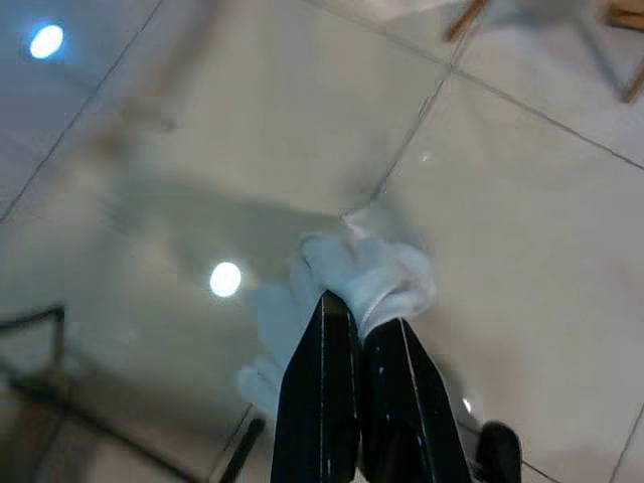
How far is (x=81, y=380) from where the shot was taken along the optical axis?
2.589 feet

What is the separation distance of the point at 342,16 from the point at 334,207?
41.9 cm

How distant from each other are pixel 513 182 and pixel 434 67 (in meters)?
0.285

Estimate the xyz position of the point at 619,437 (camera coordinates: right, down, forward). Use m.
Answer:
(0.490, 0.336, 0.690)

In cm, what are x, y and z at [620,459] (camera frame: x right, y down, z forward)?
(49.0, 37.2, 68.9)

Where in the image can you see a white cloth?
[376, 277]

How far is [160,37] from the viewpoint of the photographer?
84.4 centimetres

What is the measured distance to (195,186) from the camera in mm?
820

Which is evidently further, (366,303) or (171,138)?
(171,138)

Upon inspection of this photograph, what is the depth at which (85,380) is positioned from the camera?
0.789 metres

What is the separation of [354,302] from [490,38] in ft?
3.134

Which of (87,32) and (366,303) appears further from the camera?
(87,32)

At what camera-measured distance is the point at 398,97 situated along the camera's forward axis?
2.716 ft

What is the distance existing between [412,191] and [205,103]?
45.1 cm

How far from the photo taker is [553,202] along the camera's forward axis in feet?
2.652

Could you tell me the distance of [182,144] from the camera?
821mm

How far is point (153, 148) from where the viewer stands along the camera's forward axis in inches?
32.28
